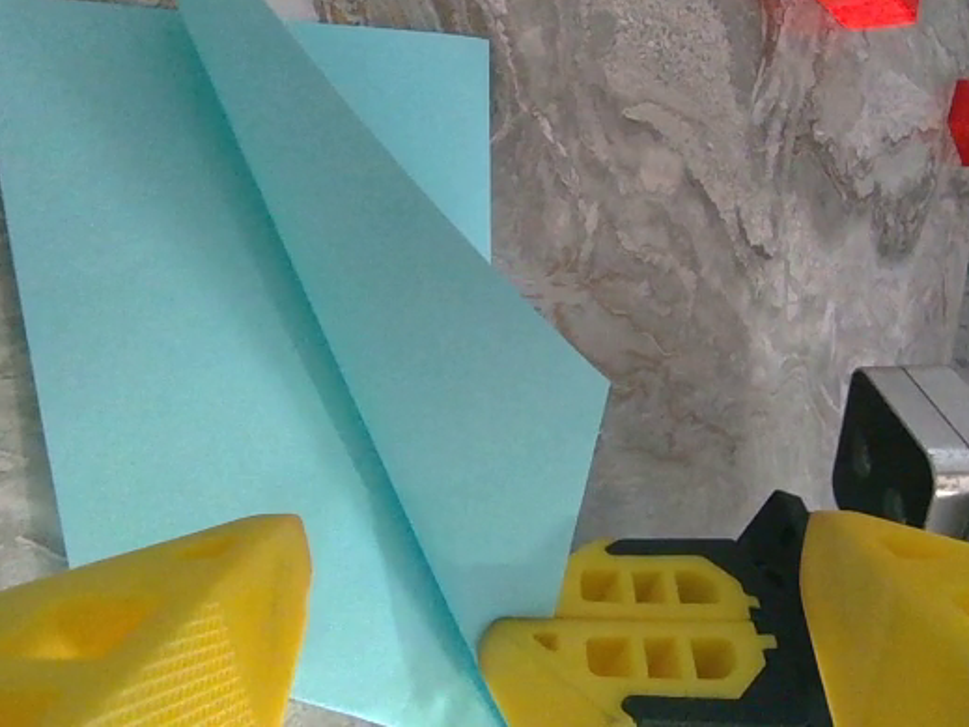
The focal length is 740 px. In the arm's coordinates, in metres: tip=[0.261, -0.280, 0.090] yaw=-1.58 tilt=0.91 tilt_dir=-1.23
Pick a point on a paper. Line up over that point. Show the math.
Paper: at (217, 232)
Spot straight below the gripper: (257, 422)
Offset right in the image ≈ -0.004 m
Offset up in the image ≈ 0.037 m
Image right, in the arm's axes = (cos(yaw), sin(yaw)) = (cos(-1.58), sin(-1.58)) = (-0.009, -1.000)
Image up, in the arm's axes = (-sin(yaw), cos(yaw)) = (1.000, -0.009)
Move = offset right × image right + offset up × image up = -0.004 × (-0.009, -1.000) + 0.037 × (1.000, -0.009) = (0.037, 0.004) m
Goal = tip + move = (0.261, -0.280) + (0.037, 0.004) = (0.298, -0.276) m
Distance to move = √(0.037² + 0.004²) = 0.037 m
Lined up before moving (within 0.02 m)? 0.037 ≥ 0.02, so no
